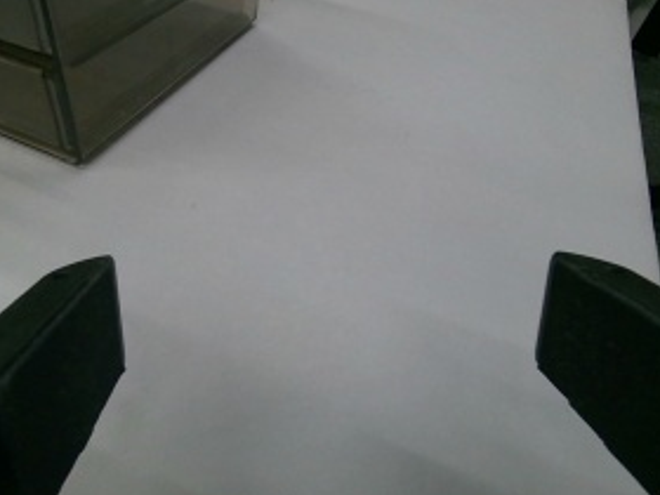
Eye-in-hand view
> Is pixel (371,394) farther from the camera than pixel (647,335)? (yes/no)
yes
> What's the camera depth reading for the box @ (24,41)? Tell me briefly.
The distance between the lens and the box @ (24,41) is 0.138 m.
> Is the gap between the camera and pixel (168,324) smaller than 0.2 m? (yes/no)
yes
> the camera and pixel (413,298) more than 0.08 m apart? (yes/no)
yes
